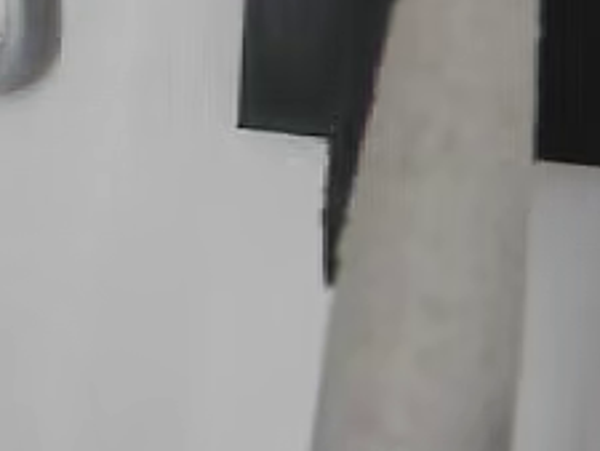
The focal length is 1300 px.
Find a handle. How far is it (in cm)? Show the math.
Position in the image: (409, 361)
Edges: (321, 385), (514, 412)
Size in the image = √((514 - 321)² + (412 - 385)²) = 195 px
Real size ≈ 1.7 cm
Distance from the camera = focal length · real size / size in the image = 1300 · 1.7 / 195 = 11.3 cm
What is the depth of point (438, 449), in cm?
10.6
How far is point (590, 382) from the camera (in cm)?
25.2
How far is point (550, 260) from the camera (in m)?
0.25
